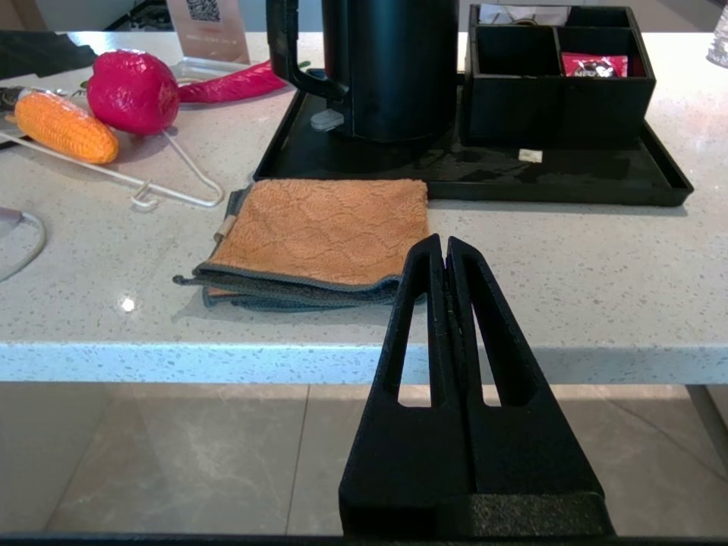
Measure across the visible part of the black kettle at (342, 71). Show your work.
Actual size ~ 16.6 cm
Endpoints: (274, 71), (455, 71)
Size in pixels = 455 - 274 = 181 px
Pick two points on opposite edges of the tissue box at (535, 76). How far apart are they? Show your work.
Actual size ~ 16.8 cm
Endpoints: (465, 75), (654, 78)
Size in pixels = sqrt((654 - 465)**2 + (78 - 75)**2) = 189 px
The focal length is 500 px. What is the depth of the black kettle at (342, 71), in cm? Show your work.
Distance from the camera = focal length * actual size / size in pixels = 500 * 16.6 / 181 = 45.9 cm
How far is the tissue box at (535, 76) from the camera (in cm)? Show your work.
Distance from the camera = focal length * actual size / size in pixels = 500 * 16.8 / 189 = 44.4 cm
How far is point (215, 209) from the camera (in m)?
0.40
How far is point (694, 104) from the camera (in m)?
0.57
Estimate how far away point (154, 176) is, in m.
0.43
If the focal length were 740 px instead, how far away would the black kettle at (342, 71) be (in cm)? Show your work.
Distance from the camera = focal length * actual size / size in pixels = 740 * 16.6 / 181 = 67.9 cm
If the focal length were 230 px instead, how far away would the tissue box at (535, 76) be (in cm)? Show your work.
Distance from the camera = focal length * actual size / size in pixels = 230 * 16.8 / 189 = 20.4 cm
